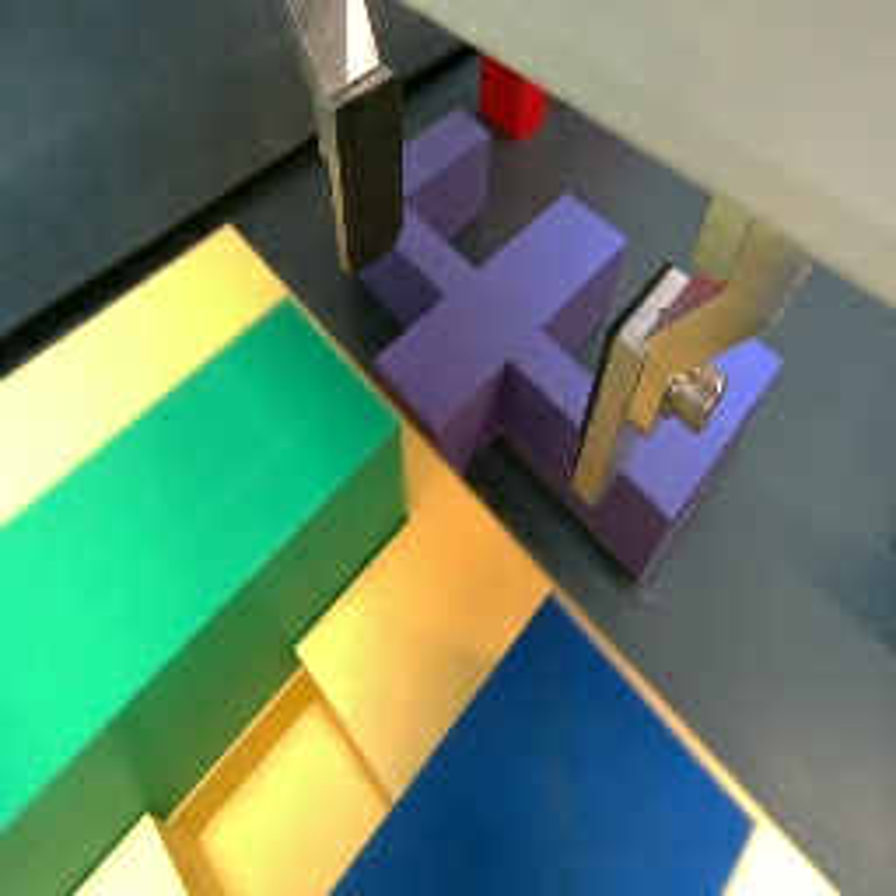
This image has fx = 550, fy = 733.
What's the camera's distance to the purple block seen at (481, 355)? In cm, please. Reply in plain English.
18.1 centimeters, roughly.
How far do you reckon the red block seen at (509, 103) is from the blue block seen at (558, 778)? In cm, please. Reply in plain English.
Approximately 26.7 centimeters.
